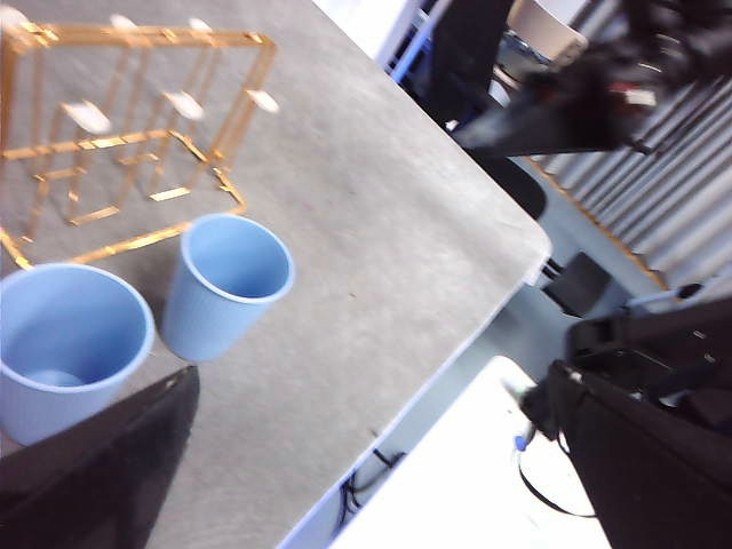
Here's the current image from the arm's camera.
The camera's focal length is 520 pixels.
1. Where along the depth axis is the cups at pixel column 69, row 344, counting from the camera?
Approximately 35.0 centimeters.
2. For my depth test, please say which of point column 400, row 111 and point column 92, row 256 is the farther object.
Point column 400, row 111.
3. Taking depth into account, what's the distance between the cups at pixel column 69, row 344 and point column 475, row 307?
Approximately 47.8 centimeters.
